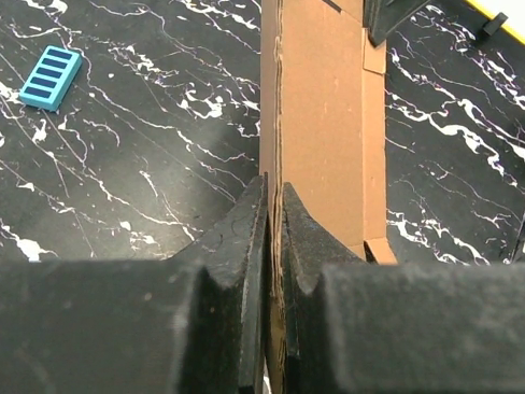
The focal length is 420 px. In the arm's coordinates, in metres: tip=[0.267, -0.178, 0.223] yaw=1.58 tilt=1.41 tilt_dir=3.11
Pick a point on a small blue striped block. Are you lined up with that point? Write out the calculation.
Small blue striped block: at (43, 92)
Spot straight below the gripper: (210, 296)
Error right in the picture ≈ -0.158 m
Error up in the picture ≈ 0.156 m
Picture right, in the arm's axes = (cos(yaw), sin(yaw)) = (cos(1.58), sin(1.58)) = (-0.009, 1.000)
Picture up, in the arm's axes = (-sin(yaw), cos(yaw)) = (-1.000, -0.009)
Move = error right × picture right + error up × picture up = -0.158 × (-0.009, 1.000) + 0.156 × (-1.000, -0.009) = (-0.155, -0.159) m
Target = tip + move = (0.267, -0.178) + (-0.155, -0.159) = (0.112, -0.337) m
Length of the move = √((-0.155)² + (-0.159)²) = 0.222 m
Lined up (within 0.02 m)? 0.222 ≥ 0.02, so no
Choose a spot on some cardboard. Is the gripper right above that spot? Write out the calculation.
Cardboard: at (323, 70)
Spot straight below the gripper: (210, 296)
Error right in the picture ≈ 0.059 m
Error up in the picture ≈ 0.141 m
Picture right, in the arm's axes = (cos(yaw), sin(yaw)) = (cos(1.58), sin(1.58)) = (-0.009, 1.000)
Picture up, in the arm's axes = (-sin(yaw), cos(yaw)) = (-1.000, -0.009)
Move = error right × picture right + error up × picture up = 0.059 × (-0.009, 1.000) + 0.141 × (-1.000, -0.009) = (-0.142, 0.058) m
Target = tip + move = (0.267, -0.178) + (-0.142, 0.058) = (0.125, -0.120) m
Length of the move = √((-0.142)² + 0.058²) = 0.153 m
Lined up (within 0.02 m)? 0.153 ≥ 0.02, so no
